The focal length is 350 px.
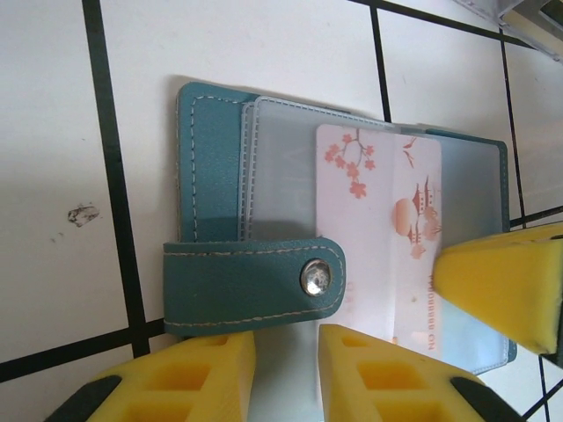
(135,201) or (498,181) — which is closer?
(135,201)

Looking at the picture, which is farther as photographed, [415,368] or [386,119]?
[386,119]

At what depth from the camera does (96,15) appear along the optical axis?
8.3 cm

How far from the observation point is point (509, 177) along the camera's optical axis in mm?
183

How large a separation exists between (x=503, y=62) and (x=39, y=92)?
8.36 inches

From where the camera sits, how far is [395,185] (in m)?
0.12

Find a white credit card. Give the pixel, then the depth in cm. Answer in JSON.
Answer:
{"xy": [378, 202], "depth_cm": 11.3}

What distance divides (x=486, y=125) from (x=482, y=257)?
94mm

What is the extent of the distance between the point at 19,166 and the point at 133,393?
0.05m

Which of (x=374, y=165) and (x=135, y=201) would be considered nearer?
(x=135, y=201)

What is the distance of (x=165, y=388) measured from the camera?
7.1cm

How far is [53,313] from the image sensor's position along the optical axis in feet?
0.25

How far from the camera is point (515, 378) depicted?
0.17 meters

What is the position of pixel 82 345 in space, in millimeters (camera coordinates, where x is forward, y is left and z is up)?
(78, 45, -30)

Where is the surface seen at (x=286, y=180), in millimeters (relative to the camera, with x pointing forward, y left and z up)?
(97, -2, 9)

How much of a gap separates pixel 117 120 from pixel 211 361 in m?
0.06

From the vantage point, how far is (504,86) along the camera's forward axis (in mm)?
185

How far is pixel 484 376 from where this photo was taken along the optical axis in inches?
6.29
